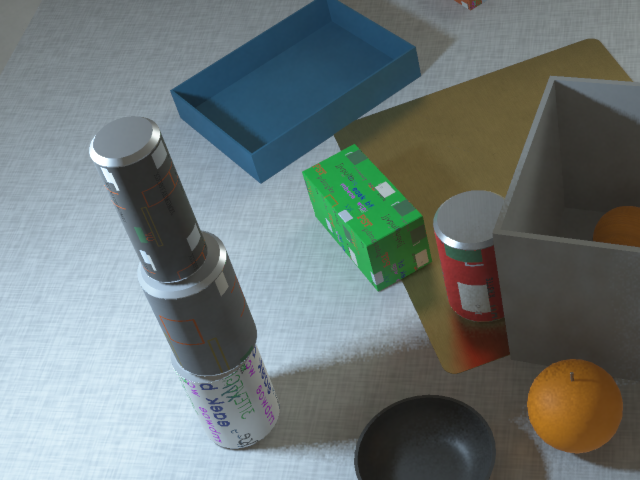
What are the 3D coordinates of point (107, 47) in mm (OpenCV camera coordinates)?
(-283, -256, 1555)

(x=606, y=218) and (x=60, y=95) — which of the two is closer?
(x=606, y=218)

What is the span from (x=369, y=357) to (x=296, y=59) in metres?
0.482

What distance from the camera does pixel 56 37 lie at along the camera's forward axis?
1.597 metres

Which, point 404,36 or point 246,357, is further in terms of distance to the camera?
point 404,36

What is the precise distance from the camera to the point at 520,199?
1.003 metres

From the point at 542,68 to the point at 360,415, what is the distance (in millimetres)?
502

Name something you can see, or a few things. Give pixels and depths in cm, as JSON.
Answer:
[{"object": "tray", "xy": [295, 86], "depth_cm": 140.9}, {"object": "box", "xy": [368, 217], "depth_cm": 113.8}]

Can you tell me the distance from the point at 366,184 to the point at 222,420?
28.8 centimetres

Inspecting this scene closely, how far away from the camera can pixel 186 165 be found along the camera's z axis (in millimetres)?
1355

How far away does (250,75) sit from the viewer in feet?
4.734

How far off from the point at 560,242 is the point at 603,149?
0.211m

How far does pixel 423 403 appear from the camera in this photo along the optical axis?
3.357 feet

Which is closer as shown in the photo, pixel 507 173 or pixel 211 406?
pixel 211 406

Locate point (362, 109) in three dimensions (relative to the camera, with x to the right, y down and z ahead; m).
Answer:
(0.049, -0.150, 1.346)

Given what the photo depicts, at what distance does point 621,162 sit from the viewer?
110.9cm

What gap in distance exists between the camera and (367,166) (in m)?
1.188

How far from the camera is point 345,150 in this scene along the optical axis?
3.975 ft
